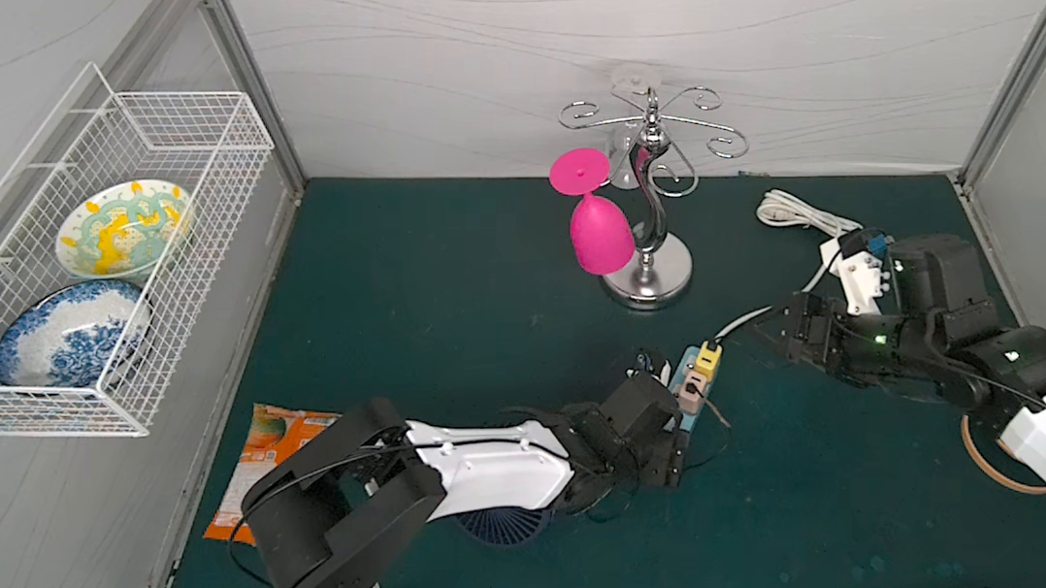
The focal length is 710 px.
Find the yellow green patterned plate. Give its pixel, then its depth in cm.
(115, 230), 71.2 cm
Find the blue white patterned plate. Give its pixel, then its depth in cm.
(67, 338), 63.7 cm
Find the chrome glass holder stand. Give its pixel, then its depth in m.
(650, 162), 0.935 m
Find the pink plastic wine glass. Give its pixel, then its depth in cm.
(601, 237), 93.3 cm
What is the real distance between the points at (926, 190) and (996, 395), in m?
0.781
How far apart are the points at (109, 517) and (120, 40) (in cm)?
54.8
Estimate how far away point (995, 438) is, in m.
0.535
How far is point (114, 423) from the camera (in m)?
0.583
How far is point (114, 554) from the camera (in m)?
0.799
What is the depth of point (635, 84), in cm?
97.1
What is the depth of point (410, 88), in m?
1.126
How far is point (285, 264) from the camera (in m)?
1.135
